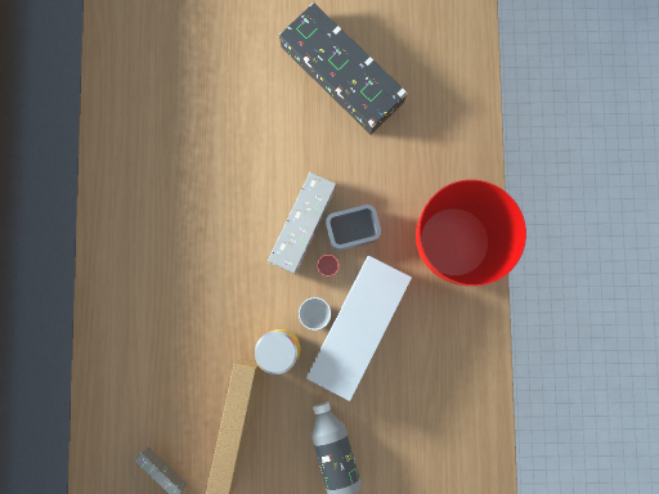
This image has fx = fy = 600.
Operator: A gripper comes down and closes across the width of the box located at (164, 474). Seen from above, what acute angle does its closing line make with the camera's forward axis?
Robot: ~42°
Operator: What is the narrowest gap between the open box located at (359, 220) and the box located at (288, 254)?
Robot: ~11 mm
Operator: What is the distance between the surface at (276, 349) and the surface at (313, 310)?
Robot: ~136 mm
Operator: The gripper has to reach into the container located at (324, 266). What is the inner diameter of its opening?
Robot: ~38 mm
